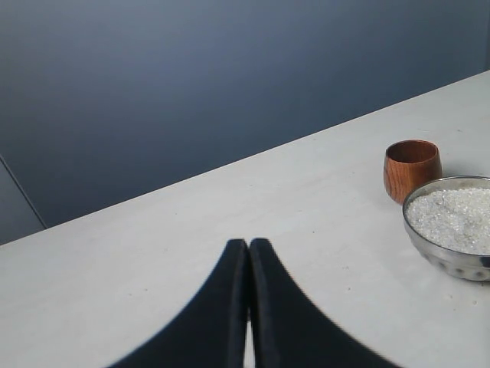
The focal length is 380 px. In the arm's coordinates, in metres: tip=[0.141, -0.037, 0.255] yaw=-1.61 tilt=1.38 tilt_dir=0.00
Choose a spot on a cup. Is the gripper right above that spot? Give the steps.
Cup: pixel (412, 168)
Going straight down, the gripper lands: below the picture
Gap right in the picture ≈ 0.187 m
Gap up in the picture ≈ 0.347 m
Picture right, in the arm's axes = (cos(yaw), sin(yaw)) = (cos(-1.61), sin(-1.61)) = (-0.039, -0.999)
Picture up, in the arm's axes = (-sin(yaw), cos(yaw)) = (0.999, -0.039)
Move = gap right * picture right + gap up * picture up = 0.187 * (-0.039, -0.999) + 0.347 * (0.999, -0.039) = (0.339, -0.200) m
Goal = tip + move = (0.141, -0.037) + (0.339, -0.200) = (0.480, -0.237) m
Length of the move = sqrt(0.339^2 + (-0.200)^2) = 0.394 m
Lined up (within 0.02 m)? 0.394 >= 0.02, so no
